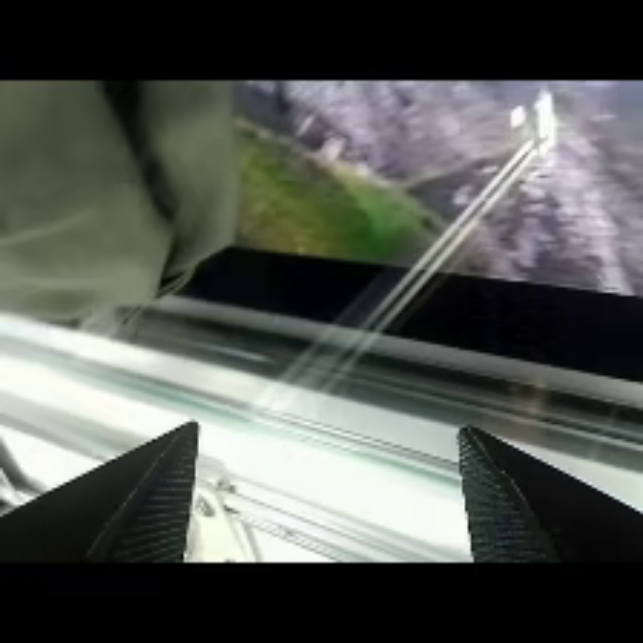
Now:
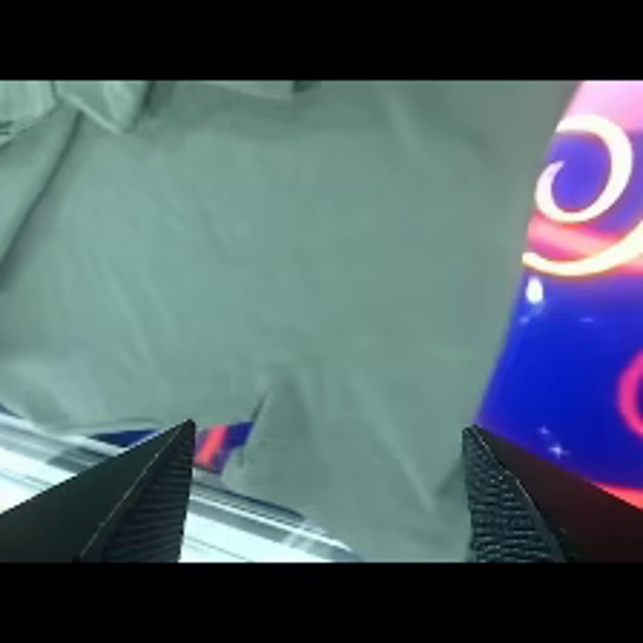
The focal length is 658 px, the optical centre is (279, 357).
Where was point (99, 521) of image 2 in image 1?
on the gripper
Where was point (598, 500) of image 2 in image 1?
on the gripper
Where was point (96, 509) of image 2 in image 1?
on the gripper
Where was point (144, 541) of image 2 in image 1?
on the gripper
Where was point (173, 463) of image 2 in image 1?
on the gripper
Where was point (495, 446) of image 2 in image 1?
on the gripper
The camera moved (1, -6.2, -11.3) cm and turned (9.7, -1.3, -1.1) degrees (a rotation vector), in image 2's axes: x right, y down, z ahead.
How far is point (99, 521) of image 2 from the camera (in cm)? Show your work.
In image 1: it moves with the camera, so can't triangulate
Depth by eye ~ 12.4 cm
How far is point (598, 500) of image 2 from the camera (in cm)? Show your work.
In image 1: it moves with the camera, so can't triangulate
Depth by eye ~ 12.5 cm
